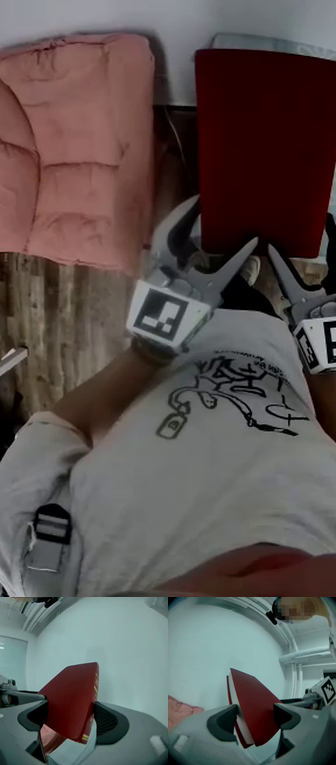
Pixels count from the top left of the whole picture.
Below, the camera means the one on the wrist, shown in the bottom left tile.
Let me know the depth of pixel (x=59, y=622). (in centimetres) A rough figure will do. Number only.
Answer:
74
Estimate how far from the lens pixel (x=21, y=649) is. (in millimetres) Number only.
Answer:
828
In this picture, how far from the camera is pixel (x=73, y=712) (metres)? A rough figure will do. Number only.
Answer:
0.08
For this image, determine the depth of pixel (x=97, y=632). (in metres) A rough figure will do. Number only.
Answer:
0.55
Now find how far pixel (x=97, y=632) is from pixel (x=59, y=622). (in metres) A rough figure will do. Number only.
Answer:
0.91
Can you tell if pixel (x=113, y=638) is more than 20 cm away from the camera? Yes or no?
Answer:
Yes
